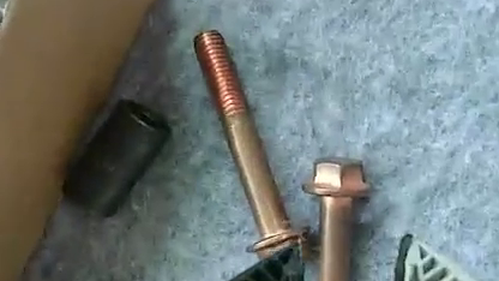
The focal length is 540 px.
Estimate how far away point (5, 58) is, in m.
0.119
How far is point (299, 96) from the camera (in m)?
0.161
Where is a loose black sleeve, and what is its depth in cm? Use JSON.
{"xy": [116, 156], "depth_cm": 15.8}
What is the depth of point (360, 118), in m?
0.160
